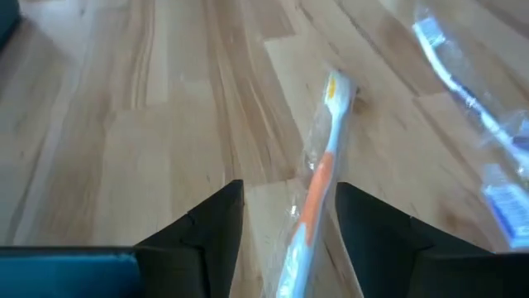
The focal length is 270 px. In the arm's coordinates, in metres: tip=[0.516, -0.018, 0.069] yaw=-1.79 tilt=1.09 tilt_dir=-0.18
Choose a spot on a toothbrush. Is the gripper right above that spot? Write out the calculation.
Toothbrush: pixel (300, 252)
Going straight down, the gripper lands at: (291, 242)
Offset right in the picture ≈ 0.004 m
Offset up in the picture ≈ -0.005 m
Picture right, in the arm's axes = (cos(yaw), sin(yaw)) = (cos(-1.79), sin(-1.79)) = (-0.217, -0.976)
Picture up, in the arm's axes = (-sin(yaw), cos(yaw)) = (0.976, -0.217)
Move = offset right × picture right + offset up × picture up = 0.004 × (-0.217, -0.976) + (-0.005) × (0.976, -0.217) = (-0.006, -0.003) m
Goal = tip + move = (0.516, -0.018) + (-0.006, -0.003) = (0.510, -0.021) m
Distance to move = √((-0.006)² + (-0.003)²) = 0.007 m
Lined up (within 0.02 m)? 0.007 < 0.02, so yes
